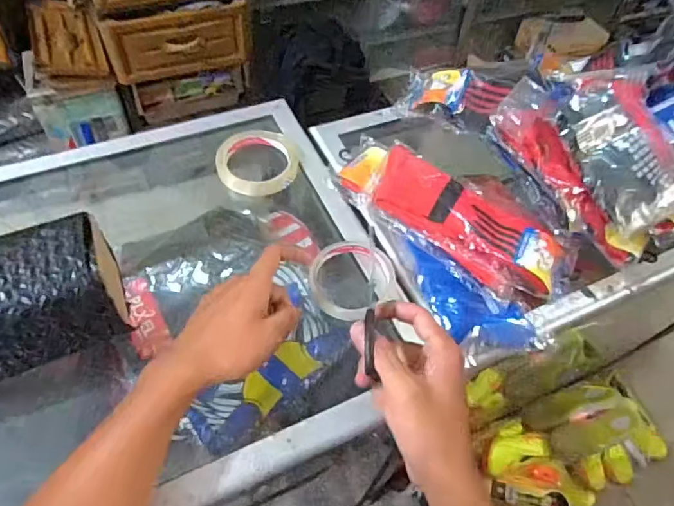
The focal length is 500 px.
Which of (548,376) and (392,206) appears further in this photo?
(548,376)

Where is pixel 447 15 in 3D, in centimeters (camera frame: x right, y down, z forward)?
(45.6, -97.9, 205.3)

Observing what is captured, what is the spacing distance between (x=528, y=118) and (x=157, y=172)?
173.1 centimetres

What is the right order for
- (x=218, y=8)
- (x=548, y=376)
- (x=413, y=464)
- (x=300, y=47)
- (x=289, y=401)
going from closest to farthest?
(x=413, y=464) < (x=289, y=401) < (x=548, y=376) < (x=218, y=8) < (x=300, y=47)

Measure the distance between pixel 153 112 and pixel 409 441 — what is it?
5.318 ft

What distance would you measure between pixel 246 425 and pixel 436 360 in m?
0.203

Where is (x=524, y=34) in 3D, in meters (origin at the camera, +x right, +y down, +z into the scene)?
(0.795, -0.926, 2.107)

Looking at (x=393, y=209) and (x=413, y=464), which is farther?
(x=393, y=209)

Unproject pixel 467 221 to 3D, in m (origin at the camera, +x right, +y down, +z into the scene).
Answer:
(0.146, -0.035, 0.556)

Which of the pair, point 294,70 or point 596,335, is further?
point 294,70

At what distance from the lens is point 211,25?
1517mm

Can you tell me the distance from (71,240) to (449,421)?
33.3cm

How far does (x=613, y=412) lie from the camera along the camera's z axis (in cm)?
121.8

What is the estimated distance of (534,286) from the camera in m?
0.542

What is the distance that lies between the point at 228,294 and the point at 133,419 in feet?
0.403

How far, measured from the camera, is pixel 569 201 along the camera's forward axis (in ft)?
1.855

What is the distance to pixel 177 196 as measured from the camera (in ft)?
6.760

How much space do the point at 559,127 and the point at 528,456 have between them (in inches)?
33.87

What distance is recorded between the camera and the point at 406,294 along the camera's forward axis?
540mm

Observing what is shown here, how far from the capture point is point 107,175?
2.001m

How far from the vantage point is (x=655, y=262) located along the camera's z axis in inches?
23.16

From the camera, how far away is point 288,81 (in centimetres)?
174.0

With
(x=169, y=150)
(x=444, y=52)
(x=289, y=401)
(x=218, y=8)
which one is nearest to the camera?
(x=289, y=401)
